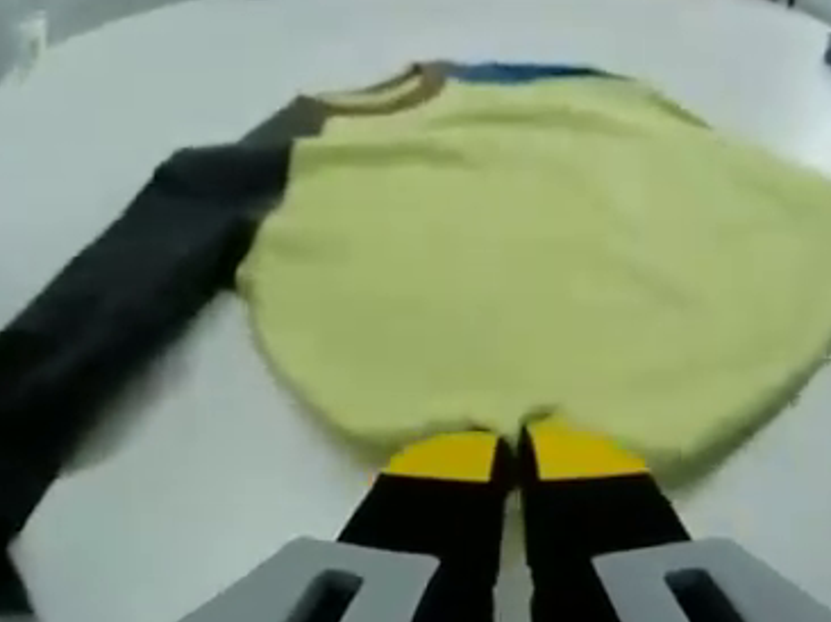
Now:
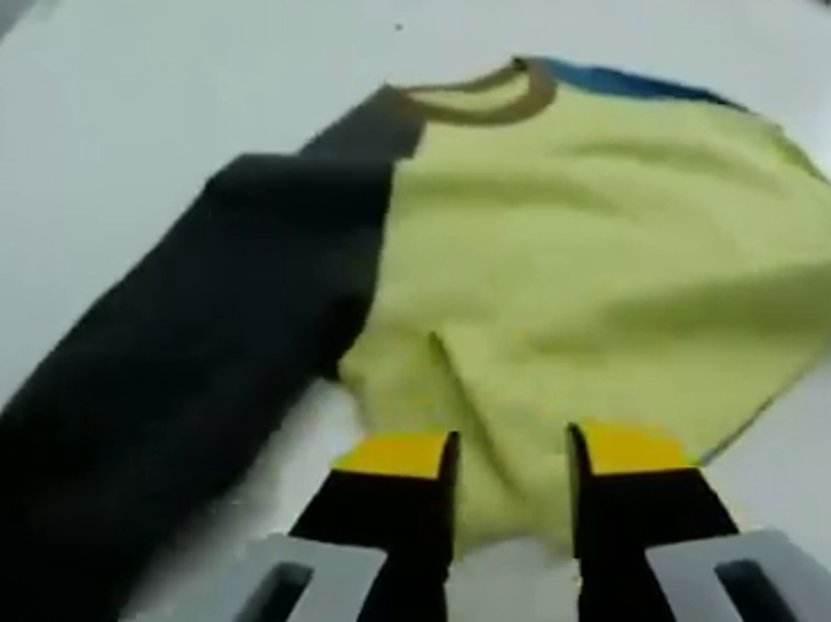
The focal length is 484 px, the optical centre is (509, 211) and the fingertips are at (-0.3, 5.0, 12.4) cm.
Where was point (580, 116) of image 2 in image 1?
[461, 99]
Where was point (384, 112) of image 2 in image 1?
[296, 113]
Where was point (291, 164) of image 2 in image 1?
[216, 150]
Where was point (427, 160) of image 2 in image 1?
[325, 139]
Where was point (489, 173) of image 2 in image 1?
[377, 144]
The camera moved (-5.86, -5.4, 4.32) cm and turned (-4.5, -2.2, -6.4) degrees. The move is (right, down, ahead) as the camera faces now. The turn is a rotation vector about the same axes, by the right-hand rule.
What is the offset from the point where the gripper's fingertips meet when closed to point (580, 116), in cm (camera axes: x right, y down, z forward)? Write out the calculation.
Same point in image 1: (461, 99)
Lens distortion: small
Corrected for the turn = (461, 99) rotated by (4.5, 2.2, 6.4) degrees = (494, 55)
Disparity in x = 494 - 580 = -86 px
Pixels from centre = 494 - 509 = -15 px
Depth = (focal length * move right - pixels from centre * move ahead) / disparity = (484 * (-5.86) - (-15) * 4.32) / (-86) = (-2836.24 - (-64.8)) / (-86) = -2771.44 / (-86) = 32.2 cm
Right of the camera ≈ 4.8 cm
Down from the camera ≈ -6.5 cm
From the fingertips = (right, down, depth) - fingertips = (4.8, -6.5, 32.2) - (-0.3, 5.0, 12.4) = (5.1, -11.5, 19.8) cm
Between the fingers? no
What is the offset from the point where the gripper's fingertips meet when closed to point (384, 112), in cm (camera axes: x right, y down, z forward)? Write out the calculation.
Same point in image 1: (296, 113)
Lens distortion: too large to triangulate
Depth by eye ≈ 28.6 cm
Right of the camera ≈ -7.7 cm
Down from the camera ≈ -6.1 cm
From the fingertips = (right, down, depth) - fingertips = (-7.7, -6.1, 28.6) - (-0.3, 5.0, 12.4) = (-7.4, -11.1, 16.2) cm
Between the fingers? no
